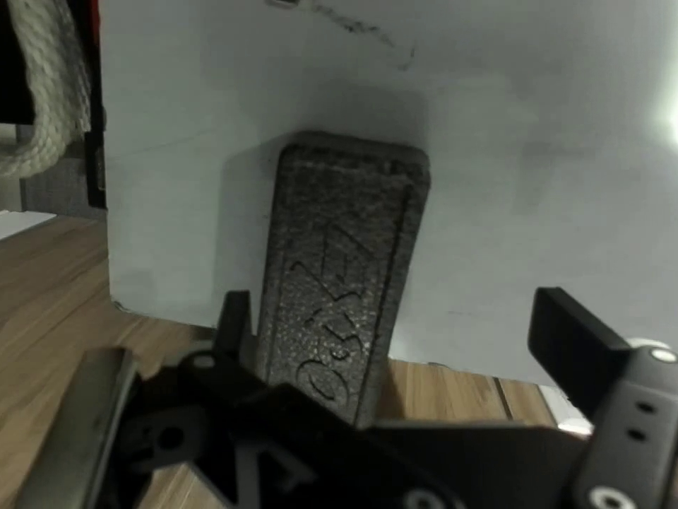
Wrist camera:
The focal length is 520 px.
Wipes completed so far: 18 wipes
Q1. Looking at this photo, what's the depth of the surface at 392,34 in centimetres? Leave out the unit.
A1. 17.9

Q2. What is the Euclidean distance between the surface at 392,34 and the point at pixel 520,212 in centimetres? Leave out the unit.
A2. 7.8

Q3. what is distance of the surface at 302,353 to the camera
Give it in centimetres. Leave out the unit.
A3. 19.6

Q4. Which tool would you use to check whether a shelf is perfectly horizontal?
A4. A spirit level

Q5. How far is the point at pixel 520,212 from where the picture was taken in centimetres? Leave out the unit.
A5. 19.4

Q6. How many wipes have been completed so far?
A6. So far, 18 wipes have been completed.

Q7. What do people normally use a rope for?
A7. A rope is normally used for tying, pulling or securing things.

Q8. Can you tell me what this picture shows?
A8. A dark grey block with markings pressed into its top lies over the edge of a white board above a wood-grain surface, with black gripper fingers in the foreground and a pale rope at the upper left.

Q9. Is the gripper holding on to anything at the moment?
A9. It doesn't seem to be holding anything, as its jaws are open, though one finger is close to the dark block.

